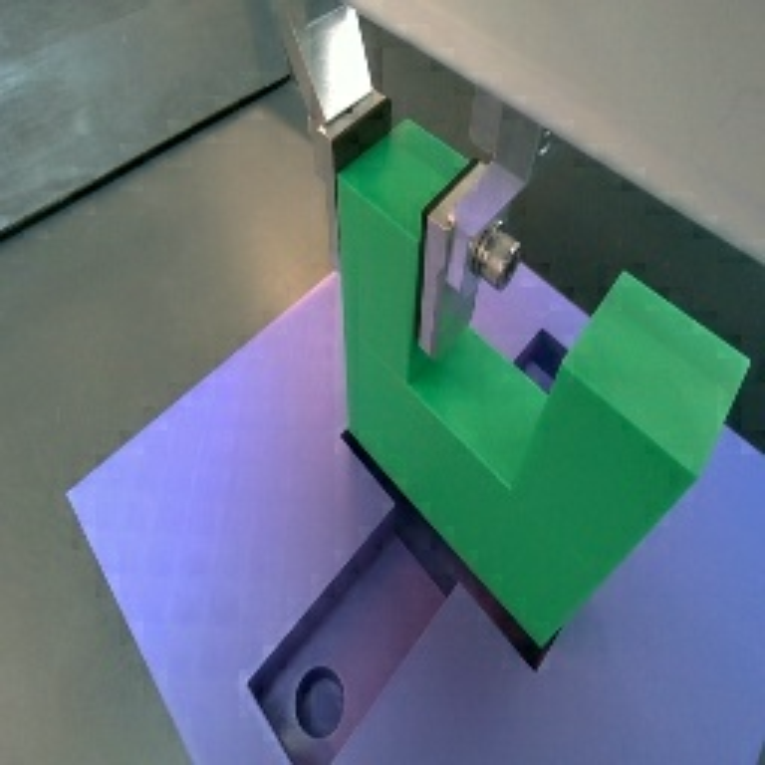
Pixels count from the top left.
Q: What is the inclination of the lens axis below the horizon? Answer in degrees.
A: 53°
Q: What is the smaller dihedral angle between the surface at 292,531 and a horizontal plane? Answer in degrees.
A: 1°
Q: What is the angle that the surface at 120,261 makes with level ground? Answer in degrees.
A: 0°
